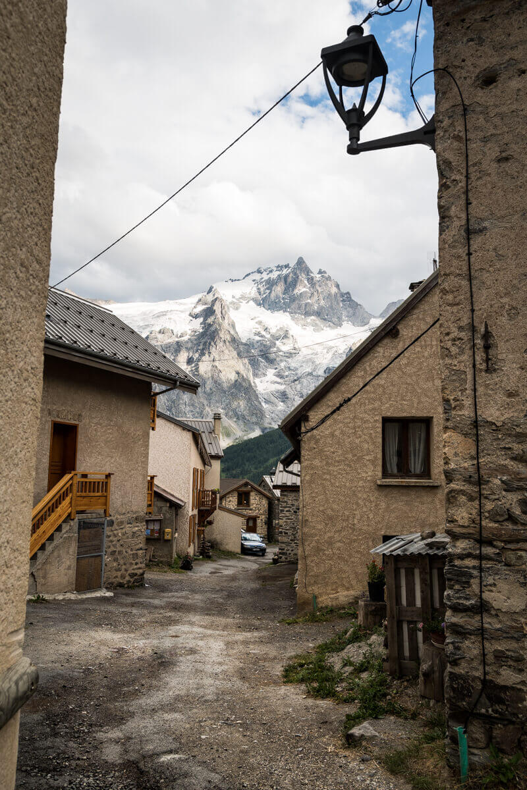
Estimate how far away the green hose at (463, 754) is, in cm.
400.4
